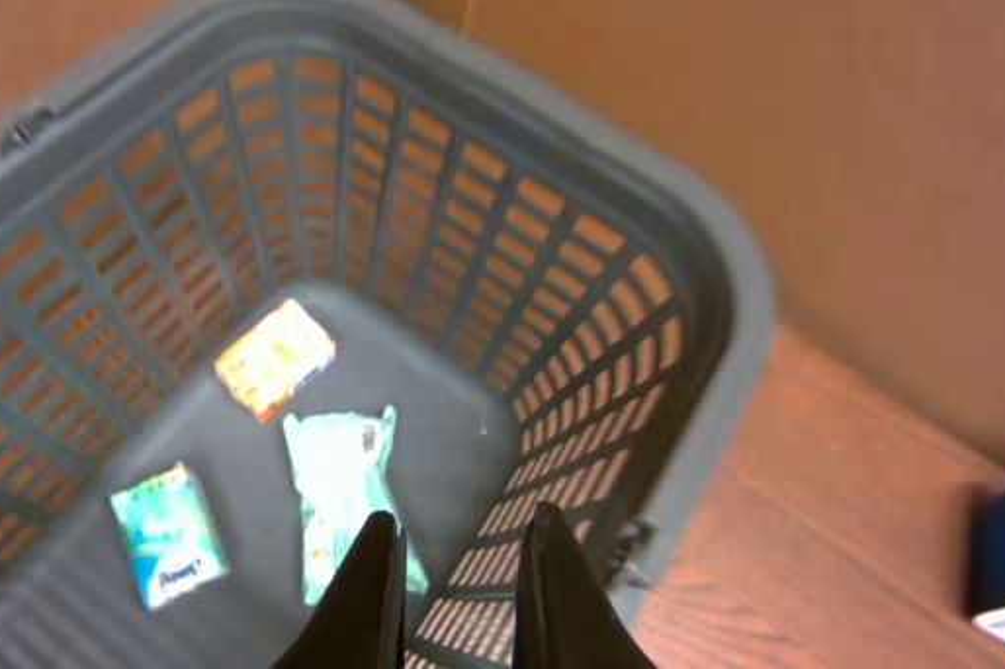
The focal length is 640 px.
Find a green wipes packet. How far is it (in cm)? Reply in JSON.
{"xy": [159, 505], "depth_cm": 39.8}
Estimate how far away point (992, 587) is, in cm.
48.7
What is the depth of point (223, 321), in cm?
45.2
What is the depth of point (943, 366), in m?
0.541
